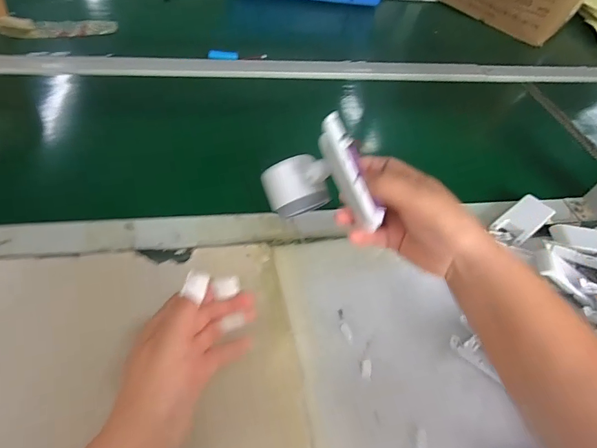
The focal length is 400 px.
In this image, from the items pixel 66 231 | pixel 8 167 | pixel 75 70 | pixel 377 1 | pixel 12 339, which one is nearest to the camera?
pixel 12 339

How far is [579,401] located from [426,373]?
5.50 inches

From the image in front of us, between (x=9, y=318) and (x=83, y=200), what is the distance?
0.64 meters

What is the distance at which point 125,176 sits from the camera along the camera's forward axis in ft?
3.35

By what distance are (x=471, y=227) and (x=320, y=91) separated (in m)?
0.87

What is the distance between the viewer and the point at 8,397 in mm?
350

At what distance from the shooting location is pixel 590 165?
68.4 centimetres

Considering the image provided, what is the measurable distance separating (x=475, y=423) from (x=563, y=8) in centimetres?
88.1

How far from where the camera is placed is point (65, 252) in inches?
16.27

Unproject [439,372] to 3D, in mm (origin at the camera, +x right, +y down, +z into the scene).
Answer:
(129, 136, 410)

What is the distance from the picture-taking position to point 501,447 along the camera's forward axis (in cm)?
37.6

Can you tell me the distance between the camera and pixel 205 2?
873 millimetres

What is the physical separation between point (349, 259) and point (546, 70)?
0.81 m

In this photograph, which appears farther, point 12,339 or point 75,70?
point 75,70

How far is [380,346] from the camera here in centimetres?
41.4

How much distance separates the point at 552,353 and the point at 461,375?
0.13 metres

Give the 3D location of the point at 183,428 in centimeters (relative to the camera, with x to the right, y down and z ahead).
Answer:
(-8.0, 13.9, 28.4)

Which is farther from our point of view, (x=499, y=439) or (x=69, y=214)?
(x=69, y=214)

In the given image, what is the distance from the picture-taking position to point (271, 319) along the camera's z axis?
0.41m

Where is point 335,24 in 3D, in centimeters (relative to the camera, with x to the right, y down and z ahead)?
(8.9, -49.2, 95.5)

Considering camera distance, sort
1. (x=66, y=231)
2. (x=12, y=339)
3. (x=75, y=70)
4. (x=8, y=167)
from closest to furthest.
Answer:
(x=12, y=339) < (x=66, y=231) < (x=75, y=70) < (x=8, y=167)

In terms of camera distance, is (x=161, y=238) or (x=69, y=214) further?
(x=69, y=214)

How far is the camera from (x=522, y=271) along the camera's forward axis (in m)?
0.30
